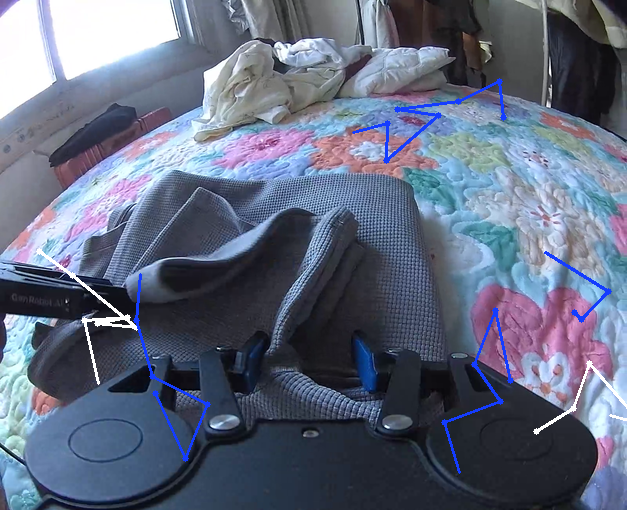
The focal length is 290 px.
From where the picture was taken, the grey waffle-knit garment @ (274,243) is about 7.0in away.
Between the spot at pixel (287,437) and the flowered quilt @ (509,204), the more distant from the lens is the flowered quilt @ (509,204).
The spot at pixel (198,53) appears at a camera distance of 42.1in.
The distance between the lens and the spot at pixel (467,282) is 7.3in.
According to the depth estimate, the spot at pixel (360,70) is 22.8in from the camera.
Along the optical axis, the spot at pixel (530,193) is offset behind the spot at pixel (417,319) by 4.0in.
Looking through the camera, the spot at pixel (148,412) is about 2.2in away.
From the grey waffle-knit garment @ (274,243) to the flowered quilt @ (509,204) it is 9.3in.
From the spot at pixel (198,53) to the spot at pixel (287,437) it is 63.0in.
